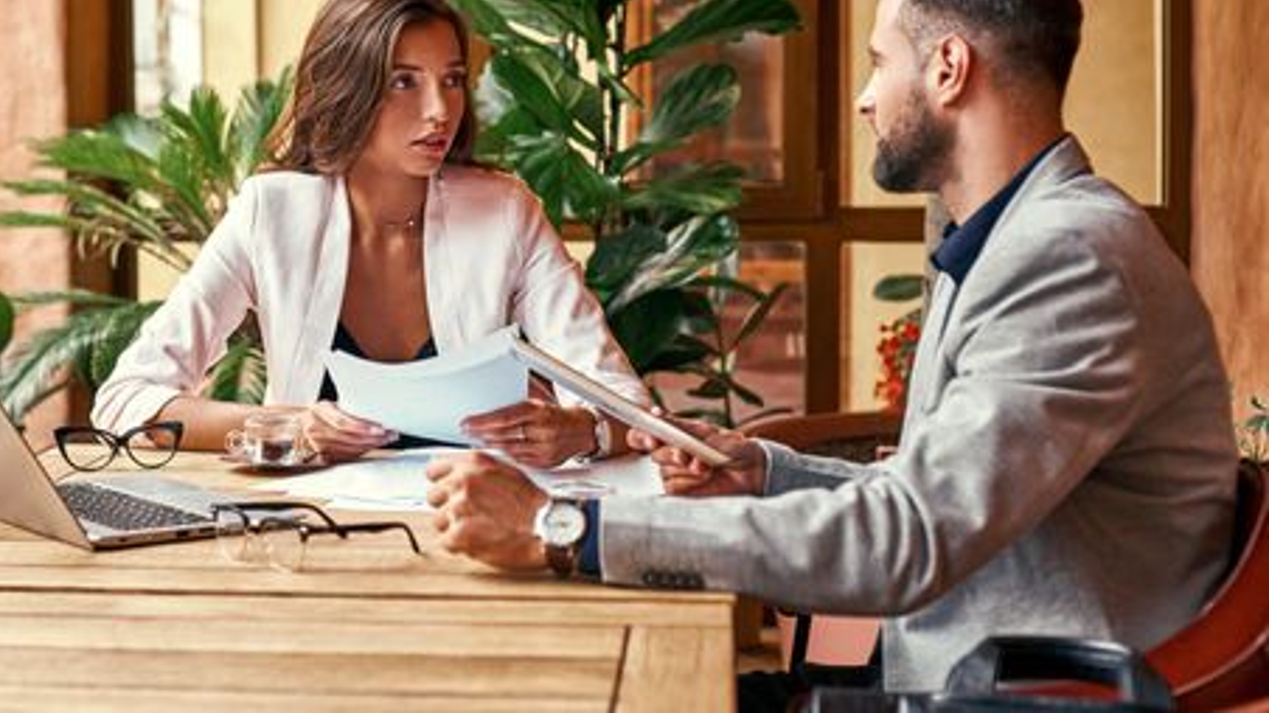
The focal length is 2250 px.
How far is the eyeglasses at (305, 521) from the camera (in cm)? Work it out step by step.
Edges: (215, 533), (419, 542)
Physical span ≈ 21.4 cm
Span in the image = √((419 - 215)² + (542 - 533)²) = 204 px
Depth = focal length × physical span / span in the image = 2250 × 21.4 / 204 = 236.0 cm
